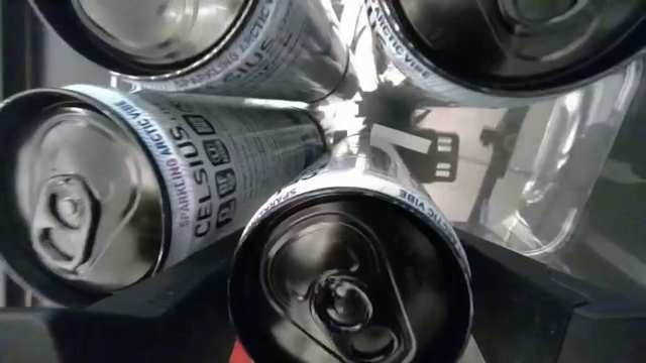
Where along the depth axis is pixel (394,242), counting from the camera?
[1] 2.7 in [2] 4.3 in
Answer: [1] 2.7 in
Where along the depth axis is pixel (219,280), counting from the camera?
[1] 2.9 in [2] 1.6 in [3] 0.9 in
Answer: [1] 2.9 in
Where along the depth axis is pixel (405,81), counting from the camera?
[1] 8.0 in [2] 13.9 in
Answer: [1] 8.0 in
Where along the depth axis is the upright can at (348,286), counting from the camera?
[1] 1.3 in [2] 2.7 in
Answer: [2] 2.7 in
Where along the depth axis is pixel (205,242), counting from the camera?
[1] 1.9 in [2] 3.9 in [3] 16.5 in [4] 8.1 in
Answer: [2] 3.9 in
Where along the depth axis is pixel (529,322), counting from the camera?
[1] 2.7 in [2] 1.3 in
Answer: [1] 2.7 in
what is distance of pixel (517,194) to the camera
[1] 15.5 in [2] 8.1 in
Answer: [2] 8.1 in
